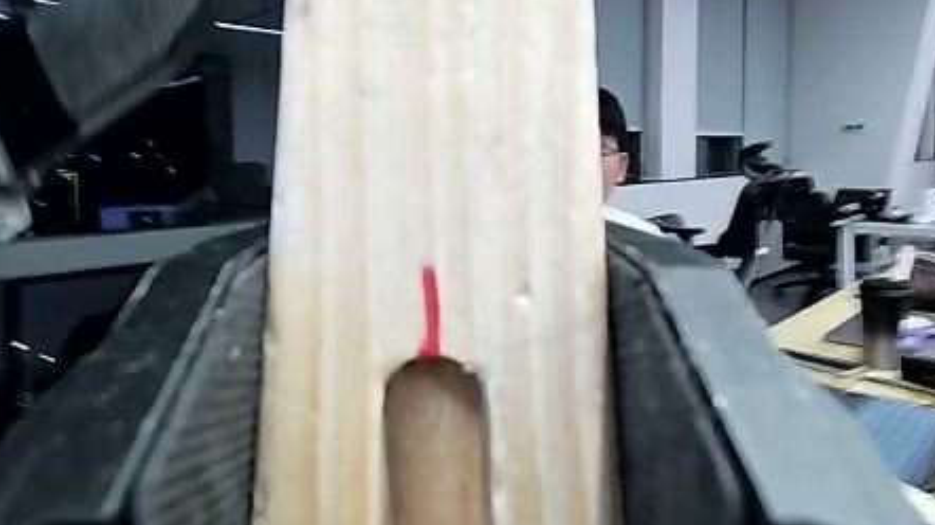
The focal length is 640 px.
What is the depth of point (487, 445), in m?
0.072
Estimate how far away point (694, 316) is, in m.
0.063
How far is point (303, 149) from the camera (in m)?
0.079
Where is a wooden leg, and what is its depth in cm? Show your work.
Position in the image: (432, 523)
Edges: (278, 152), (595, 152)
Size in pixels = 595 - 278 = 317 px
True size ≈ 3.9 cm
Depth = focal length × true size / size in pixels = 640 × 3.9 / 317 = 7.9 cm
